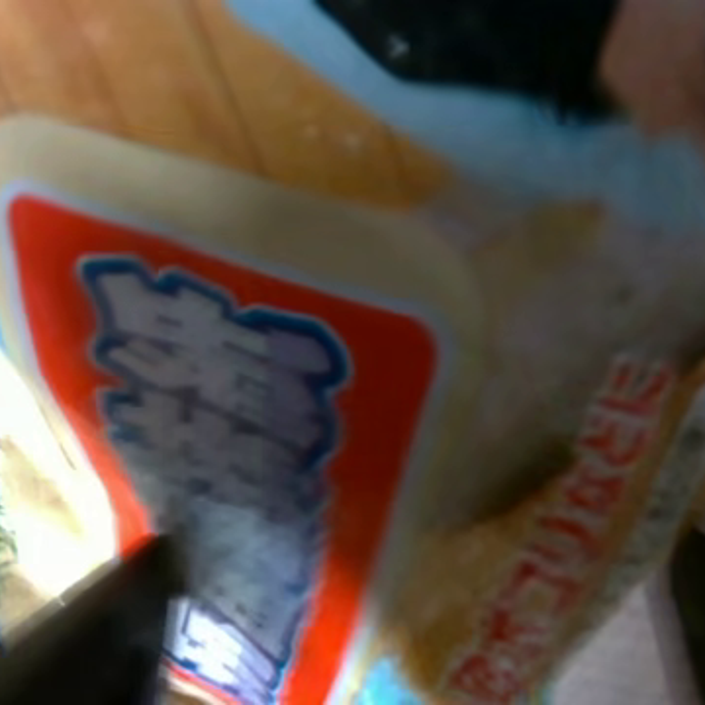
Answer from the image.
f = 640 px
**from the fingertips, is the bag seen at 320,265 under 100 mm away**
yes

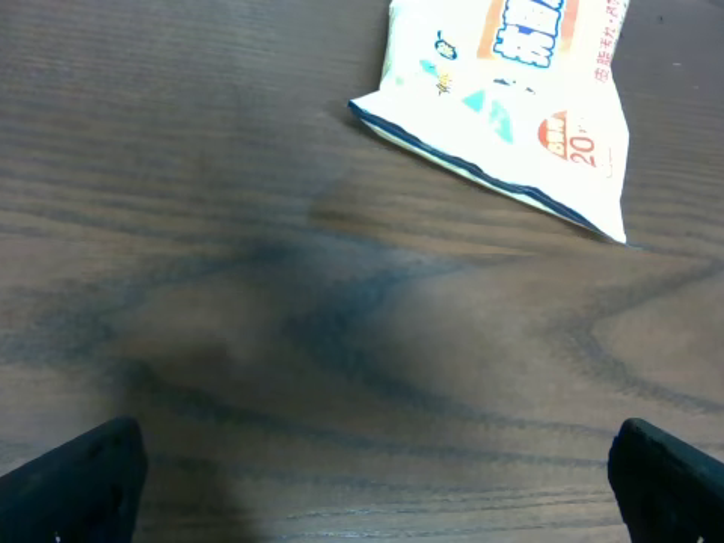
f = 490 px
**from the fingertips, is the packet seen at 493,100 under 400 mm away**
yes

